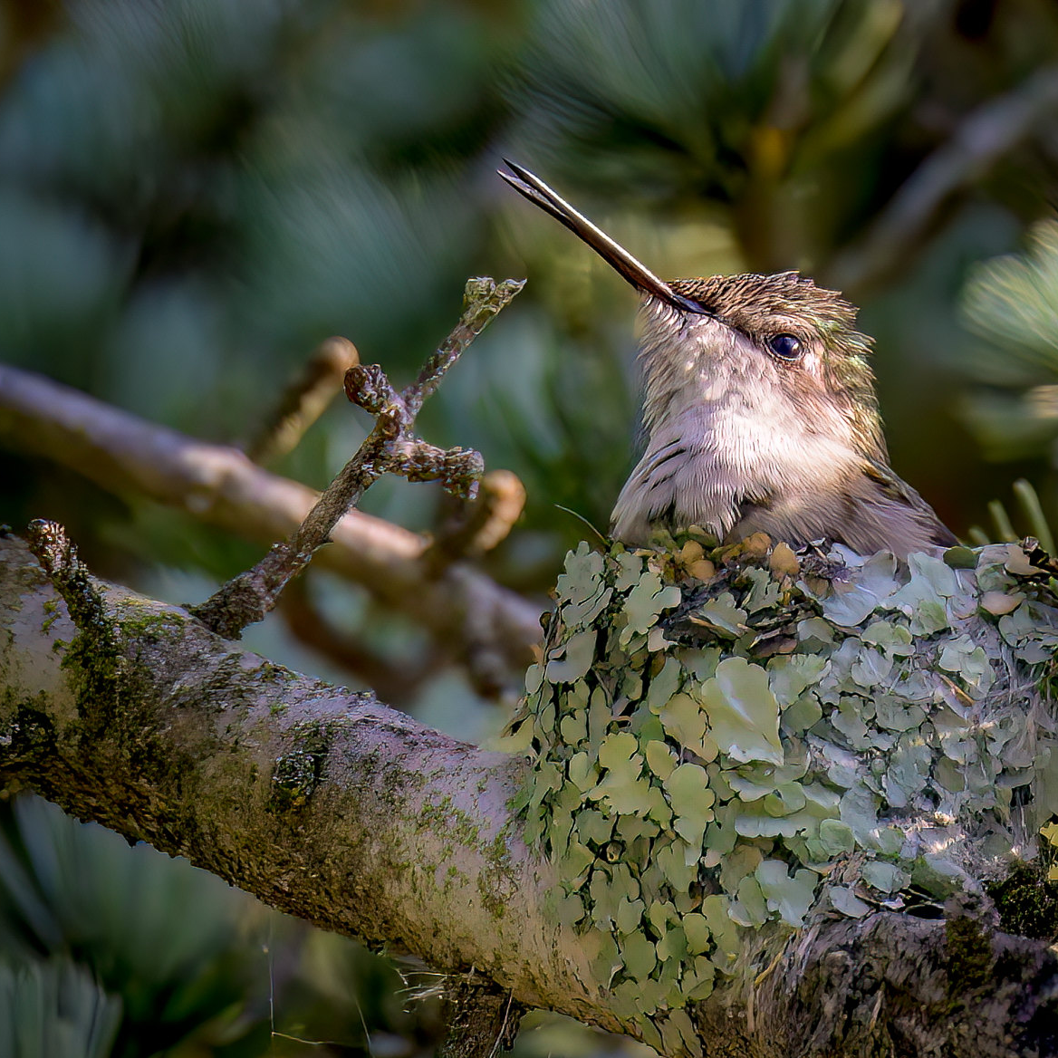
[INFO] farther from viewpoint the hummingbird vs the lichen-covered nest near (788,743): hummingbird
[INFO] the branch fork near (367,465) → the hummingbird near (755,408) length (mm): 38
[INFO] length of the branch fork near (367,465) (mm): 31
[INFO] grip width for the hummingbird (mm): 29
